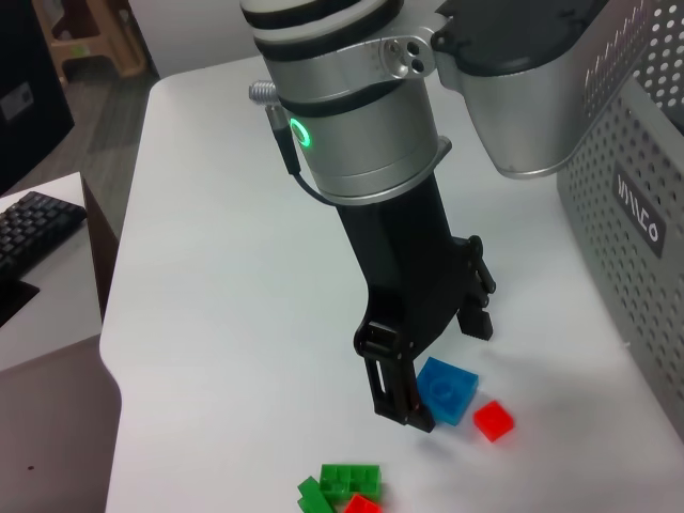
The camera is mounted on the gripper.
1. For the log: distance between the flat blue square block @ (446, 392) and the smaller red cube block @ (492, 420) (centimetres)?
3.0 cm
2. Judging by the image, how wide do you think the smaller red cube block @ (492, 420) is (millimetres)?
18 mm
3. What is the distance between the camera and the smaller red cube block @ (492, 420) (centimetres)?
35.3 cm
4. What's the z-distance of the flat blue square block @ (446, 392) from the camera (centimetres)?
36.9 cm
